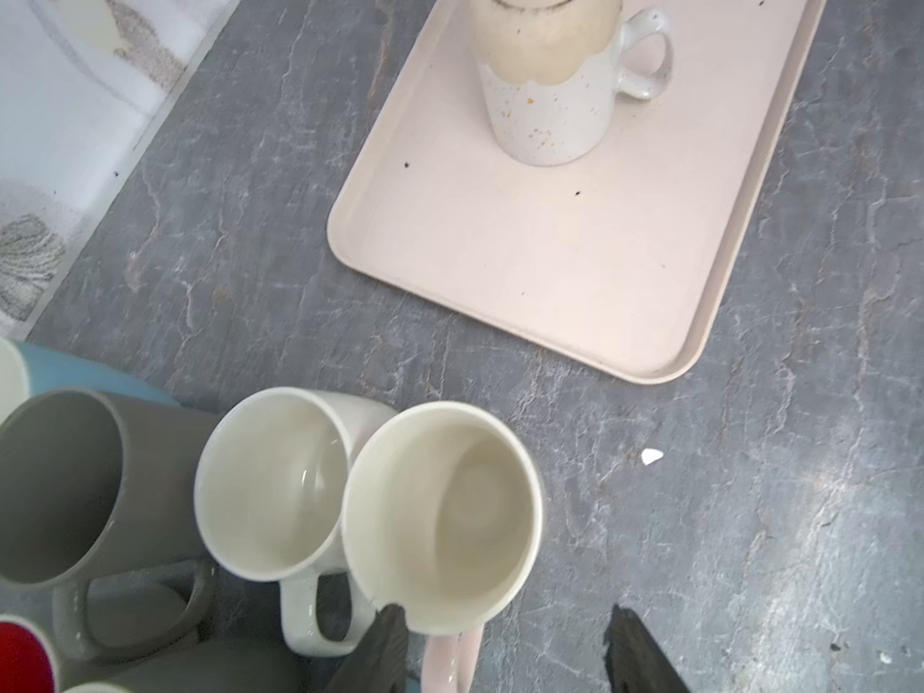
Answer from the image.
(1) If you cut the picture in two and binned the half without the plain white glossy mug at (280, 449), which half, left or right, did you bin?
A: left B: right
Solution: B
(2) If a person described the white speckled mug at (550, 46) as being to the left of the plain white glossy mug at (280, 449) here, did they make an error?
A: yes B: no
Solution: A
